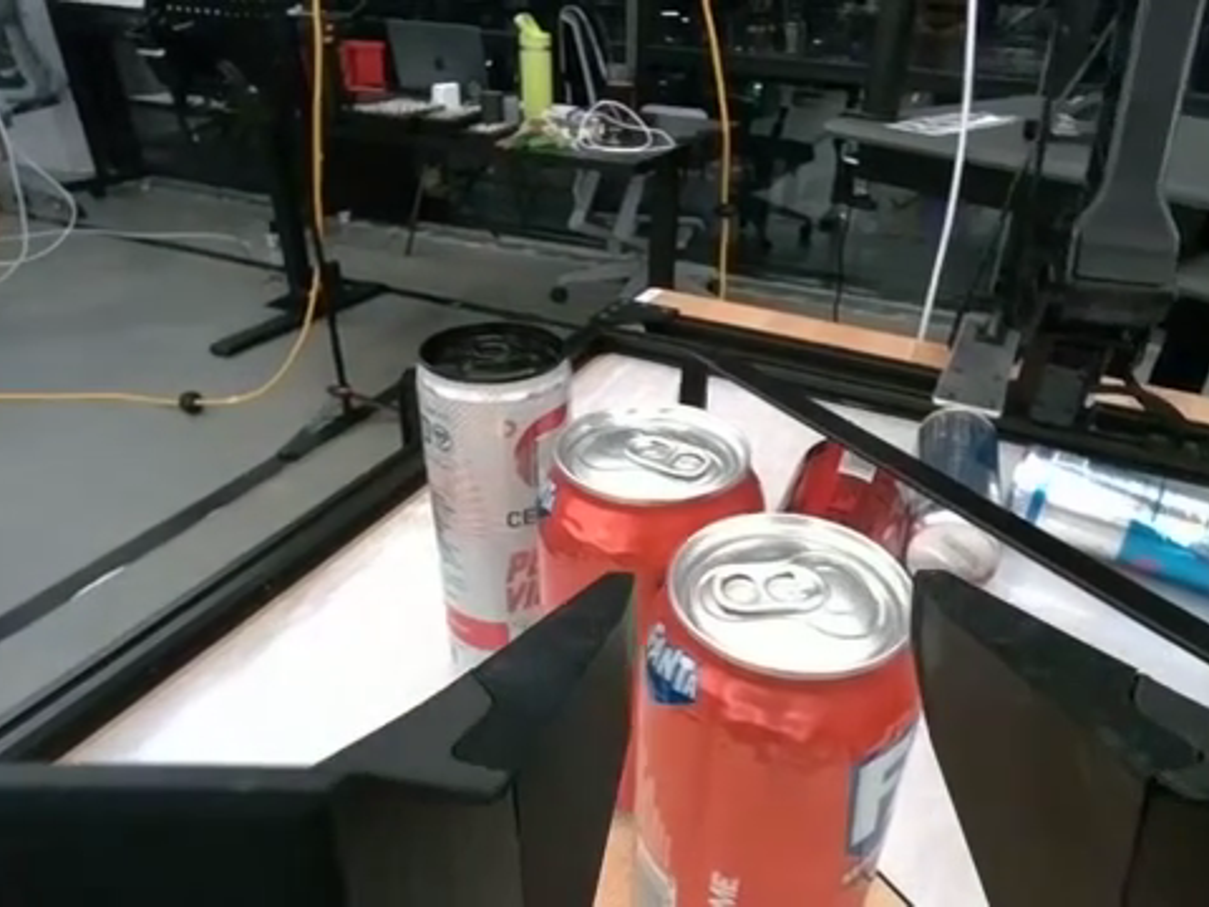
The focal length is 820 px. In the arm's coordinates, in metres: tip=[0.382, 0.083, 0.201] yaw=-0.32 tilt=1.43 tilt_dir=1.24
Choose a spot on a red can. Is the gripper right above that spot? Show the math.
Red can: pixel (779, 681)
Spot straight below the gripper: below the picture
Offset right in the picture ≈ 0.009 m
Offset up in the picture ≈ 0.030 m
Picture right, in the arm's axes = (cos(yaw), sin(yaw)) = (cos(-0.32), sin(-0.32)) = (0.949, -0.315)
Picture up, in the arm's axes = (-sin(yaw), cos(yaw)) = (0.315, 0.949)
Move = offset right · picture right + offset up · picture up = 0.009 · (0.949, -0.315) + 0.030 · (0.315, 0.949) = (0.018, 0.026) m
Target = tip + move = (0.382, 0.083) + (0.018, 0.026) = (0.400, 0.109) m
Length of the move = √(0.018² + 0.026²) = 0.032 m
Lined up (within 0.02 m)? 0.032 ≥ 0.02, so no
